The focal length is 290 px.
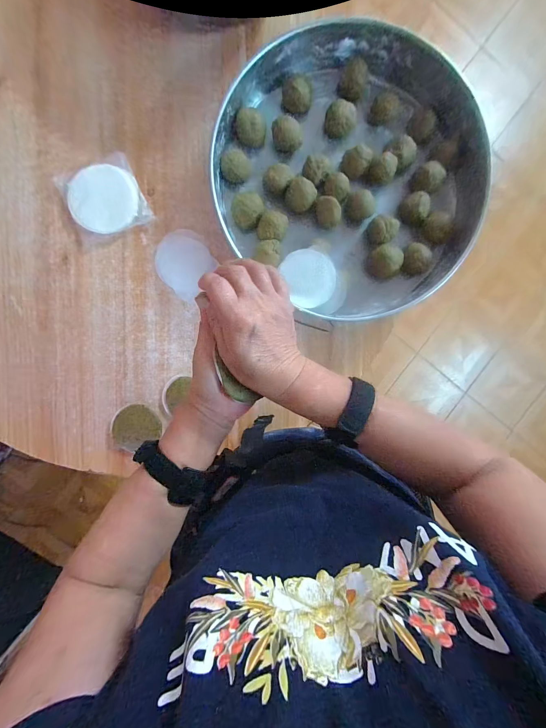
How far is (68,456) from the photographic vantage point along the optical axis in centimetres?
51.5

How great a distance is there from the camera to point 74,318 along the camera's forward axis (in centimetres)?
50.7

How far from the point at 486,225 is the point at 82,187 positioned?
5.461 ft

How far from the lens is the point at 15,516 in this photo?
4.078 ft

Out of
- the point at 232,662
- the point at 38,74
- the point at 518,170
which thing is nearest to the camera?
the point at 232,662

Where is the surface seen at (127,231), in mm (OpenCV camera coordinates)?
(-244, -224, 495)

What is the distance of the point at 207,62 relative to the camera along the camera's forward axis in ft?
1.585

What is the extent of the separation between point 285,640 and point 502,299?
5.581ft

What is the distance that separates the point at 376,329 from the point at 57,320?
0.563 m

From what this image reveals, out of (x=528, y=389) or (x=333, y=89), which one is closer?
(x=333, y=89)

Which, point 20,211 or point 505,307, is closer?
point 20,211

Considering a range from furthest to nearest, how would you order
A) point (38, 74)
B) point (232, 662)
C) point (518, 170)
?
point (518, 170) → point (38, 74) → point (232, 662)

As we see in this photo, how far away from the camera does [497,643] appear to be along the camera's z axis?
0.125 meters

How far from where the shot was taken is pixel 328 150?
50.9cm

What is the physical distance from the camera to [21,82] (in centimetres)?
47.9

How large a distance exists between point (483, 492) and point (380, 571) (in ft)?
0.381

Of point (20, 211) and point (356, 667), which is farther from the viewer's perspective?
point (20, 211)

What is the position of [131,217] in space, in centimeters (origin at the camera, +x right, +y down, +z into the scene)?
(-23.5, -24.5, 49.1)

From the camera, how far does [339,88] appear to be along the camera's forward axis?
488mm

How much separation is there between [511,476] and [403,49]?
0.625 meters

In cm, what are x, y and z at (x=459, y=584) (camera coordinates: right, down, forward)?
(9.8, 11.6, 14.8)

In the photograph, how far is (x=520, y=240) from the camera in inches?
52.29

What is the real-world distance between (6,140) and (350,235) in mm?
584
